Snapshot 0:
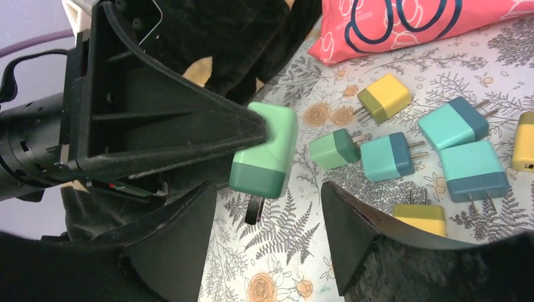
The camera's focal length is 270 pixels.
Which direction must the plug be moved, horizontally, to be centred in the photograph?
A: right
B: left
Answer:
B
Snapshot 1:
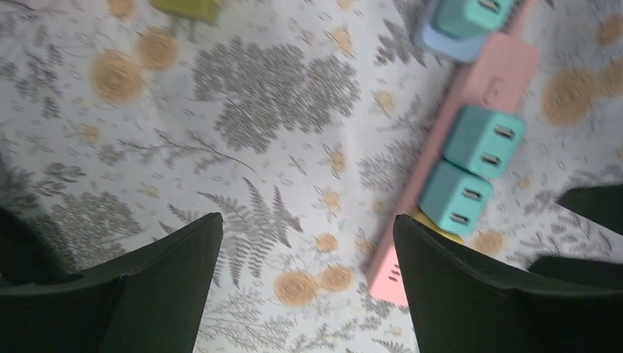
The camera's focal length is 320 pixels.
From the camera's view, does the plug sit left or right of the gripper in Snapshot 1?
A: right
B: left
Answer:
A
